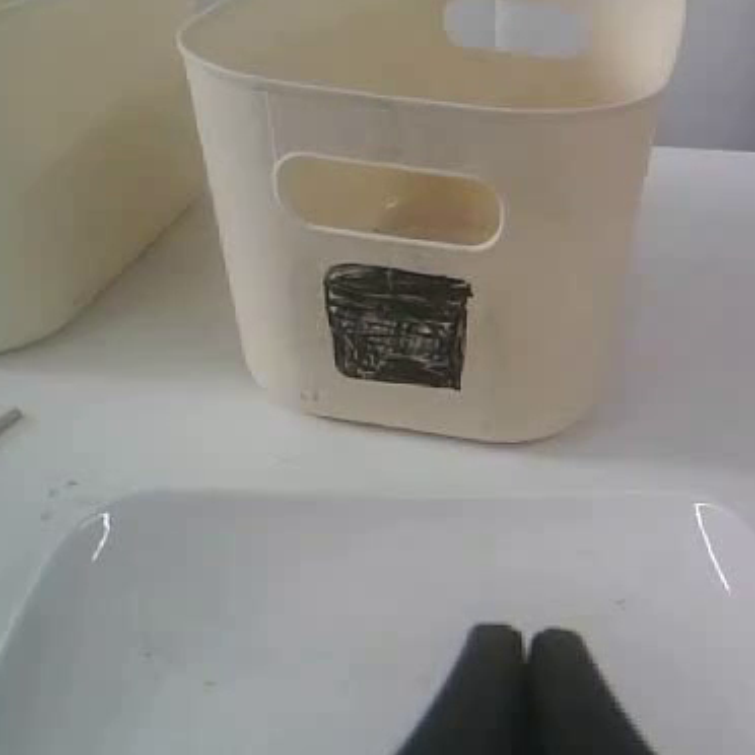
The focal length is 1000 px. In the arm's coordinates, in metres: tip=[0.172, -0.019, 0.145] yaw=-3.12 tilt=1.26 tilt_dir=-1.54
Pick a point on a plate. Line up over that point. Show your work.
Plate: at (287, 674)
Where the gripper would land: below the image
Offset right in the image ≈ -0.074 m
Offset up in the image ≈ 0.132 m
Image right, in the arm's axes = (cos(yaw), sin(yaw)) = (cos(-3.12), sin(-3.12)) = (-1.000, -0.022)
Image up, in the arm's axes = (-sin(yaw), cos(yaw)) = (0.022, -1.000)
Move = offset right × image right + offset up × image up = -0.074 × (-1.000, -0.022) + 0.132 × (0.022, -1.000) = (0.077, -0.130) m
New position = tip + move = (0.172, -0.019) + (0.077, -0.130) = (0.249, -0.149) m
Length of the move = √(0.077² + (-0.130)²) = 0.151 m
Lined up already (within 0.02 m)? 0.151 ≥ 0.02, so no
